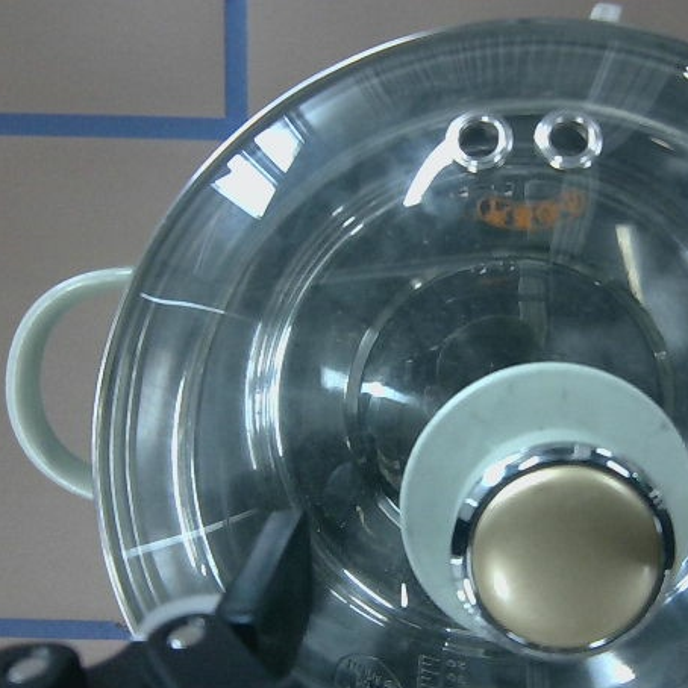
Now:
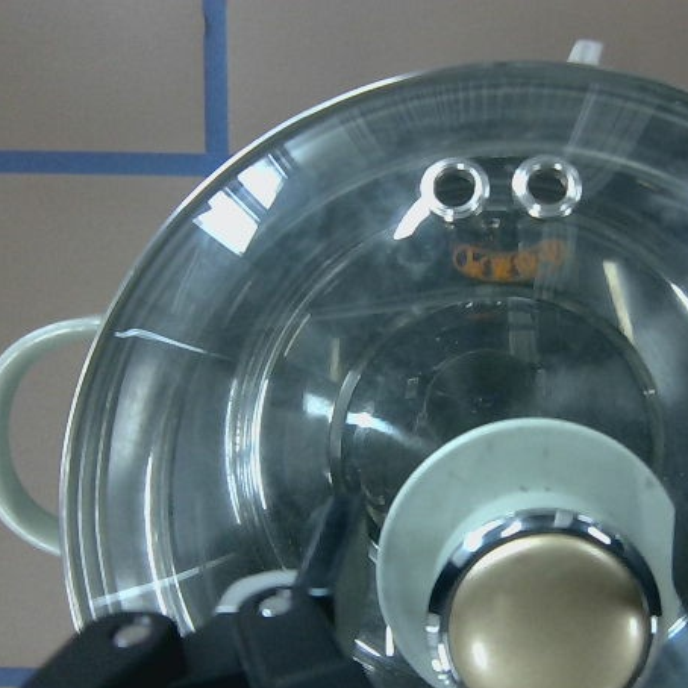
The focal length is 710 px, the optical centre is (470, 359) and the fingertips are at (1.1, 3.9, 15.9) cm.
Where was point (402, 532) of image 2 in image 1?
[425, 471]
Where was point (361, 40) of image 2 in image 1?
[380, 2]
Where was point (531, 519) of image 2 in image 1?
[551, 451]
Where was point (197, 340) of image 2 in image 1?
[219, 302]
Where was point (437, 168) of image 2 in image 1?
[461, 121]
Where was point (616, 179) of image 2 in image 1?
[632, 138]
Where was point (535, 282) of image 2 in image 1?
[551, 245]
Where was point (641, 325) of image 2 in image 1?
[652, 287]
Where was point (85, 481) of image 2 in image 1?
[116, 434]
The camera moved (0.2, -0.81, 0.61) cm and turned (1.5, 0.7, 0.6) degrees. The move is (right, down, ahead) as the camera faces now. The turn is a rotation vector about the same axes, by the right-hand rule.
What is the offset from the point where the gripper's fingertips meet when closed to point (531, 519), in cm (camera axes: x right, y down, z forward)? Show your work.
Same point in image 1: (551, 451)
Lens distortion: small
With the camera's turn undone = (551, 451) rotated by (-1.5, -0.7, -0.6) degrees = (544, 469)
Shift in y = 469 - 519 = -50 px
Pixels from centre = 469 - 359 = 110 px
Depth = (focal length · move down - pixels from centre · move ahead) / shift = (710 · (-0.81) - 110 · 0.61) / (-50) = (-575.1 - 67.1) / (-50) = -642.2 / (-50) = 12.8 cm
Right of the camera = (x - centre x) · depth / focal length = (531 - 470) · 12.8 / 710 = 1.1 cm
Down from the camera = (y - centre y) · depth / focal length = (519 - 359) · 12.8 / 710 = 2.9 cm
Offset = (right, down, depth) - fingertips = (1.1, 2.9, 12.8) - (1.1, 3.9, 15.9) = (0.0, -1.0, -3.1) cm
If I closed now, would that point be between the fingertips? maybe
